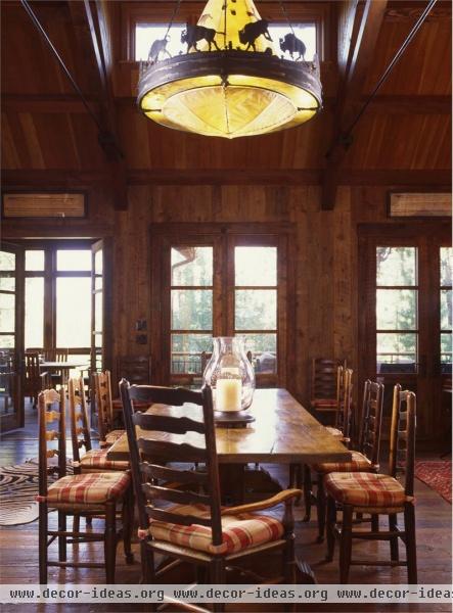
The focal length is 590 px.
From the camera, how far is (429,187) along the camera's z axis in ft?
22.4

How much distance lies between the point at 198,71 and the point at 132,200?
4074 mm

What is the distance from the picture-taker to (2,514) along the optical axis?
4164 millimetres

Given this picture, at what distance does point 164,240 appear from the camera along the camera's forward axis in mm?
6793

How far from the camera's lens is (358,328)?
22.2 feet

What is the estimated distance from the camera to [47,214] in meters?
6.79

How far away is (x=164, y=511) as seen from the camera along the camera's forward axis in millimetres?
2275

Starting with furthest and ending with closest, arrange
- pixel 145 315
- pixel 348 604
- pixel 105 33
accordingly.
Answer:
pixel 145 315, pixel 105 33, pixel 348 604

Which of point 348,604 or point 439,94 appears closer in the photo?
point 348,604

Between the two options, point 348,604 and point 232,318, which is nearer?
point 348,604

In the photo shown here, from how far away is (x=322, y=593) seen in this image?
2.92 meters

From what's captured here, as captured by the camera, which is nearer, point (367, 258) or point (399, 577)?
point (399, 577)

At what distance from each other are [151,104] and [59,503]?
2.18 metres

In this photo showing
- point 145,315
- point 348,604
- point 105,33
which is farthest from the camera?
point 145,315

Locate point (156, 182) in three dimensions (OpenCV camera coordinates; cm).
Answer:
(-80, -143, 676)

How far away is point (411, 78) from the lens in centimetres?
602

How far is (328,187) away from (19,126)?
11.3 feet

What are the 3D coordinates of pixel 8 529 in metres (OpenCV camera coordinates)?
(-1.43, 1.47, 3.85)

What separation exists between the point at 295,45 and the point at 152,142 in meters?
3.70

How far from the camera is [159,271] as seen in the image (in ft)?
22.2

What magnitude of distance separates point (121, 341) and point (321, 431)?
4.16 meters

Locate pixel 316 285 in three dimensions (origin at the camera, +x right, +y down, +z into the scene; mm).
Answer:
(1039, -242, 6770)

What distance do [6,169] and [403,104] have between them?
4419 millimetres
